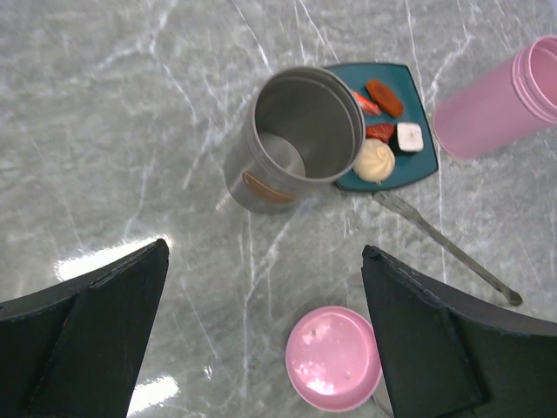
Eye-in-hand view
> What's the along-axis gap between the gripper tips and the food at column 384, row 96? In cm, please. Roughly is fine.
36 cm in the pointing direction.
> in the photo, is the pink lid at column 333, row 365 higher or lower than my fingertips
In the photo, the pink lid at column 333, row 365 appears lower than the fingertips.
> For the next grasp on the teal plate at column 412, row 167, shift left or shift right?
The answer is right.
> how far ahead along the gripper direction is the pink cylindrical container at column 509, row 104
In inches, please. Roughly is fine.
Approximately 11 in.
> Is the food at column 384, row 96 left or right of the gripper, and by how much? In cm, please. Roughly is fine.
For the food at column 384, row 96: 15 cm to the right.
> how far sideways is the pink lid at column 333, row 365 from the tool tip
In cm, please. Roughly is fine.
Looks like 7 cm to the right.
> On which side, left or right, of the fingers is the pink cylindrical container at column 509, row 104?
Right!
